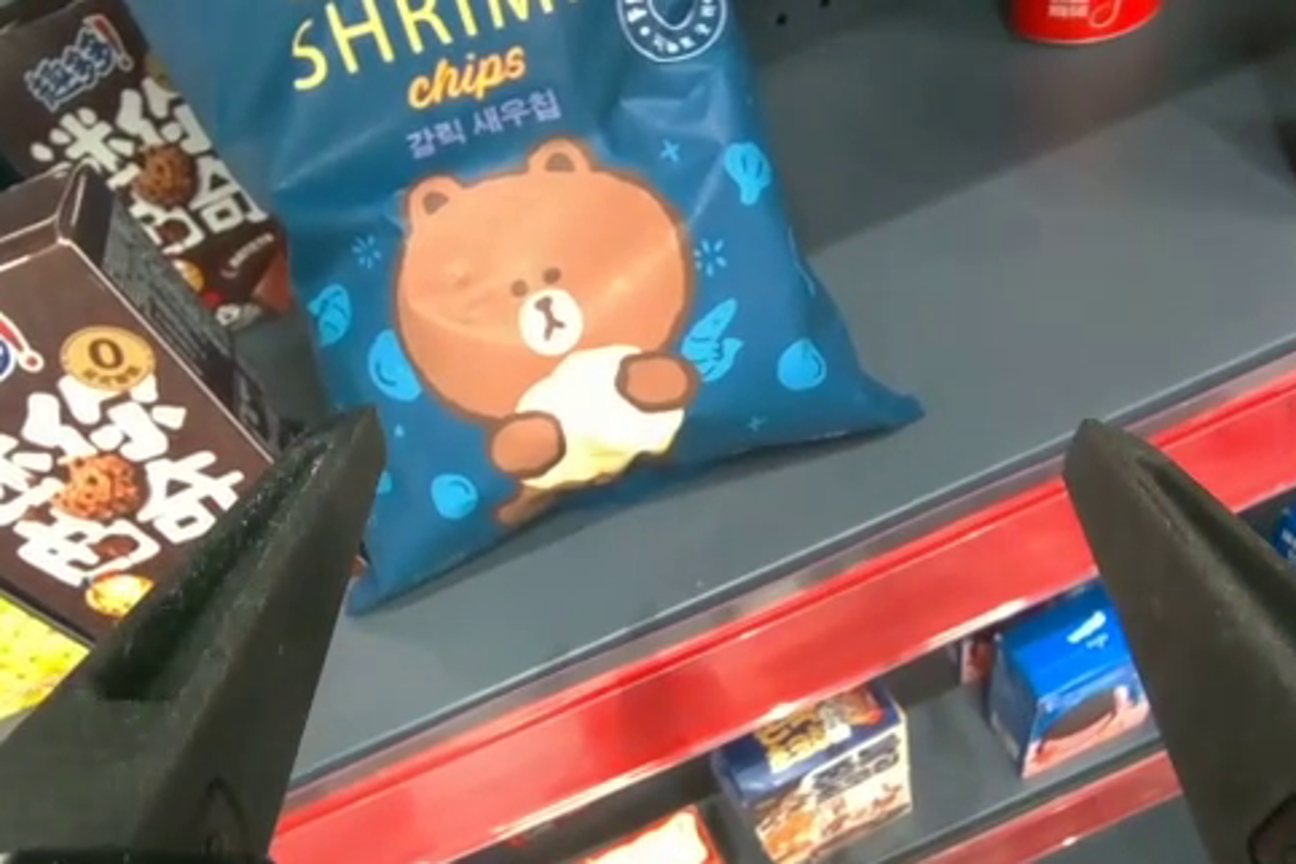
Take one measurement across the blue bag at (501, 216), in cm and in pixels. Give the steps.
Real size ≈ 14.4 cm
Opposite edges: (300, 291), (758, 123)
Size in the image = √((758 - 300)² + (291 - 123)²) = 488 px
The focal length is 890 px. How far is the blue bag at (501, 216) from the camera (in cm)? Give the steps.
Distance = focal length · real size / size in the image = 890 · 14.4 / 488 = 26.3 cm
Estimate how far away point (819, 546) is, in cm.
28.5
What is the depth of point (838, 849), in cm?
61.6
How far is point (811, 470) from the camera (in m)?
0.30
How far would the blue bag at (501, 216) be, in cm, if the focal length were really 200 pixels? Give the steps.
Distance = focal length · real size / size in the image = 200 · 14.4 / 488 = 5.9 cm
